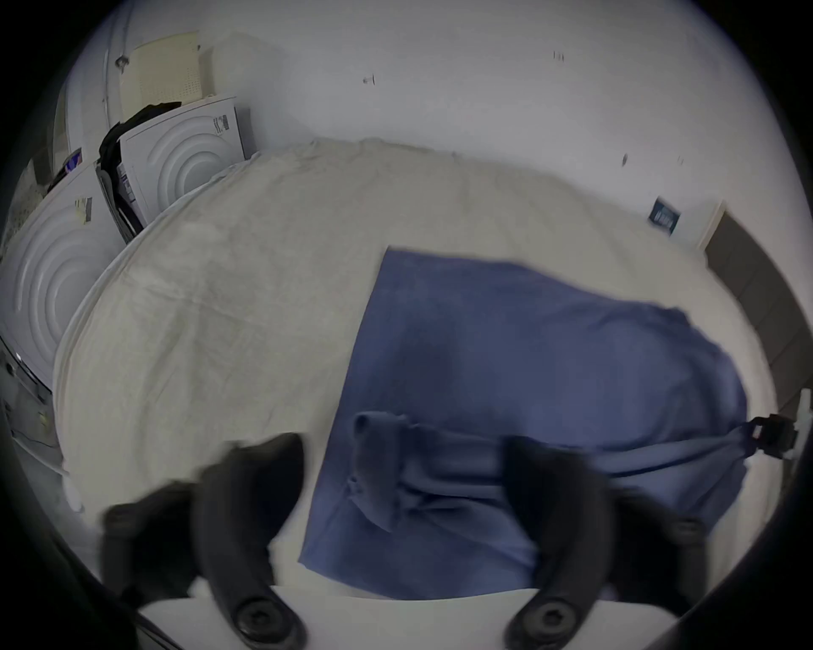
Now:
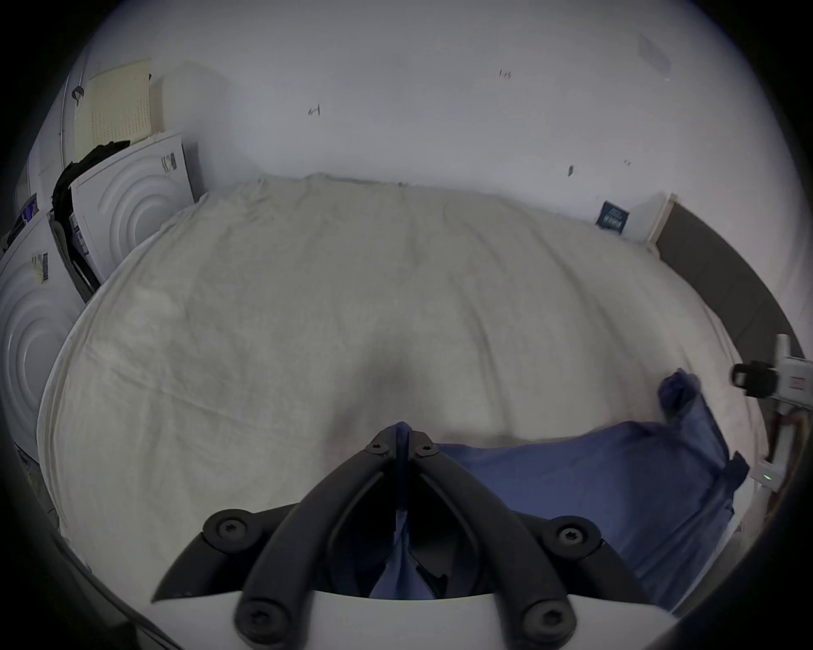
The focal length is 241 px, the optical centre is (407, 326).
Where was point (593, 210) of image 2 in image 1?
[646, 204]
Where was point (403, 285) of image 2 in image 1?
[452, 226]
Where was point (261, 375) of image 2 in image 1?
[296, 286]
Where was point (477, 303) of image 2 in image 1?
[525, 252]
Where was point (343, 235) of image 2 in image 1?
[394, 184]
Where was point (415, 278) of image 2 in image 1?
[464, 223]
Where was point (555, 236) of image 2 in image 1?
[606, 218]
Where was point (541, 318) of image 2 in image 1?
[589, 278]
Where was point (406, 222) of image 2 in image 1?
[458, 181]
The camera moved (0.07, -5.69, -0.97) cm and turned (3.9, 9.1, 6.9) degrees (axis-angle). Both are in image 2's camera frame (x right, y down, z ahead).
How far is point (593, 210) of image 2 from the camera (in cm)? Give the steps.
In image 1: (646, 204)
Lens distortion: too large to triangulate
Depth by eye ≈ 76.2 cm
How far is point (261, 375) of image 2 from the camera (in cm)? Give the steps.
In image 1: (296, 286)
Lens distortion: too large to triangulate
Depth by eye ≈ 20.6 cm
